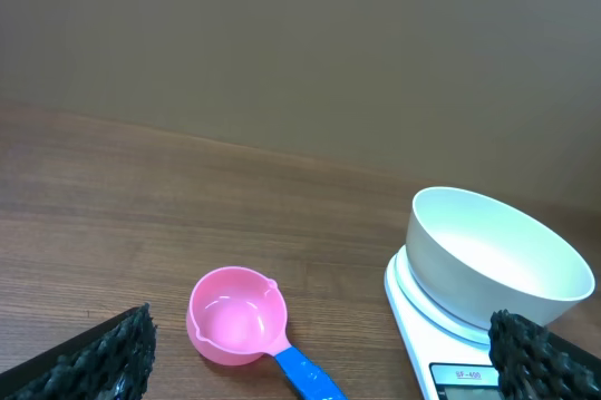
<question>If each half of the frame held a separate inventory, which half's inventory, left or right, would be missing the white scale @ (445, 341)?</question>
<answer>left</answer>
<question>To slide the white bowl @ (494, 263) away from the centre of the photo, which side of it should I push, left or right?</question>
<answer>left</answer>
